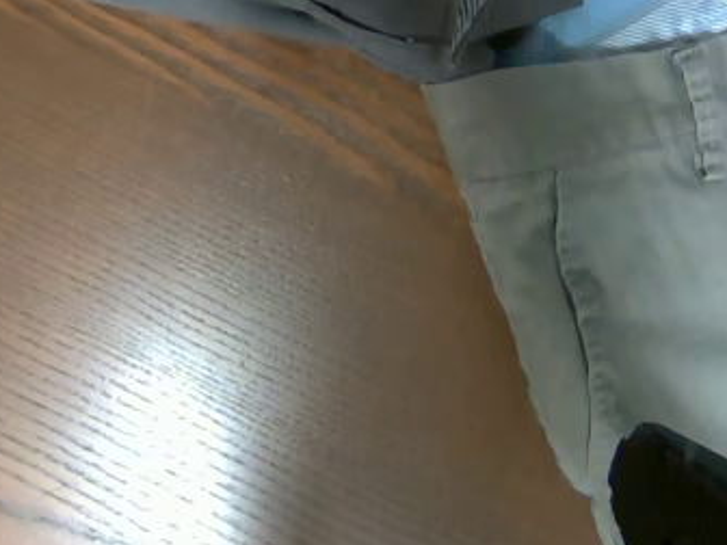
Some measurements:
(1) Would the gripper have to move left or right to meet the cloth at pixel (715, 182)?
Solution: right
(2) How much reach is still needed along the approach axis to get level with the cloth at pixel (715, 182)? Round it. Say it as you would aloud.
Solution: eighteen centimetres
